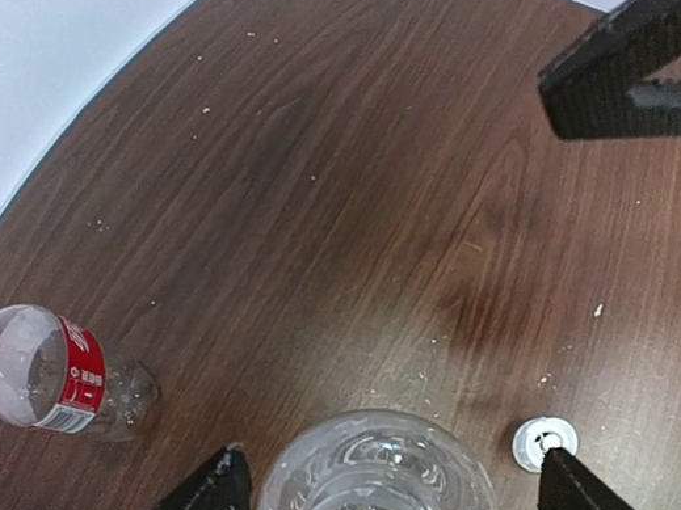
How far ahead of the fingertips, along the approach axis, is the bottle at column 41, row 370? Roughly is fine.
5 cm
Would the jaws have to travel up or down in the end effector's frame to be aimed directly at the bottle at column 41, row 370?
down
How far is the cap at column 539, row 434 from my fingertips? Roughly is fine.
16 cm
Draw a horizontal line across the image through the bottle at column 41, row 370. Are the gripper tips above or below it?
below
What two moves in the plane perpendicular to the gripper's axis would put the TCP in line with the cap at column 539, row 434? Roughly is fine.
8 cm to the right / 10 cm down
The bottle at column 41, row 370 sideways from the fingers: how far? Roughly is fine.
16 cm to the left
